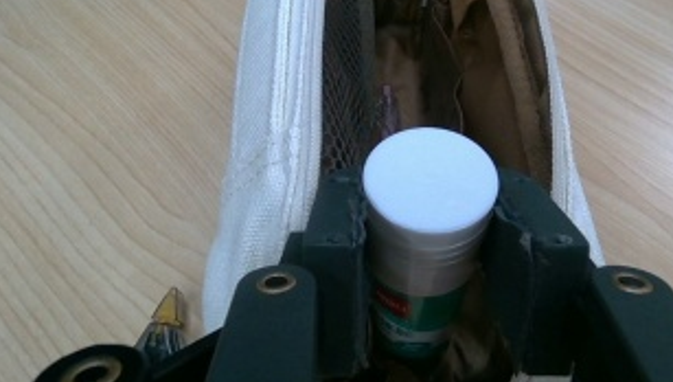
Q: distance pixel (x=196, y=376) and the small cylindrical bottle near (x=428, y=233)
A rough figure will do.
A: 4 centimetres.
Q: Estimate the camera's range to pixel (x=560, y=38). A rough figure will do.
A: 27 centimetres.
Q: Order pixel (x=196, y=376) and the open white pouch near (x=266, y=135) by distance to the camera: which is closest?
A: Pixel (x=196, y=376).
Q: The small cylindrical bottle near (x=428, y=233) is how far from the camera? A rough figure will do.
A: 8 centimetres.
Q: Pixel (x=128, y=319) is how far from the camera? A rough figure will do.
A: 20 centimetres.
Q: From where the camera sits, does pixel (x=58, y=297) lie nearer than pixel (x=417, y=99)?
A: Yep.
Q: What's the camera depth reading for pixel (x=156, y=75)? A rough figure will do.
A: 27 centimetres.
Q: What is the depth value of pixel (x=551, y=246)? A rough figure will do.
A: 7 centimetres.
